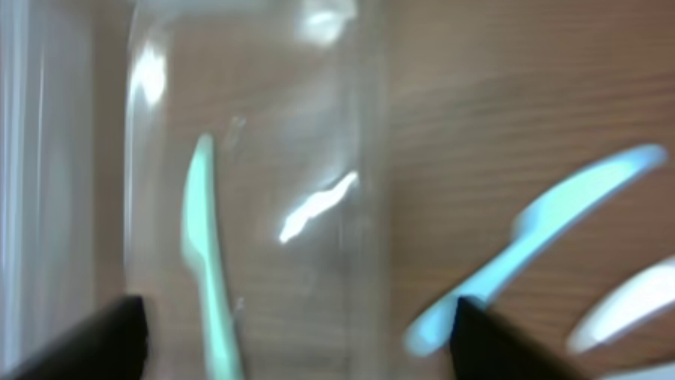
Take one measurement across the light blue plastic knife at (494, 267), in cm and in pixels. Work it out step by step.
Actual span ≈ 19.4 cm
Edges: (405, 342), (642, 145)
Span in the image = sqrt((642 - 405)^2 + (342 - 145)^2) = 308 px
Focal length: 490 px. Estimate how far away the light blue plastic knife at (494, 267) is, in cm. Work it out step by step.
Distance = focal length * actual span / span in the image = 490 * 19.4 / 308 = 30.9 cm
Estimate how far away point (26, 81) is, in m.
0.274
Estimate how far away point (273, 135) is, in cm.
34.5
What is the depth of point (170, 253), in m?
0.351
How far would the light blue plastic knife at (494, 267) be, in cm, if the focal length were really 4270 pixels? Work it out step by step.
Distance = focal length * actual span / span in the image = 4270 * 19.4 / 308 = 269.0 cm
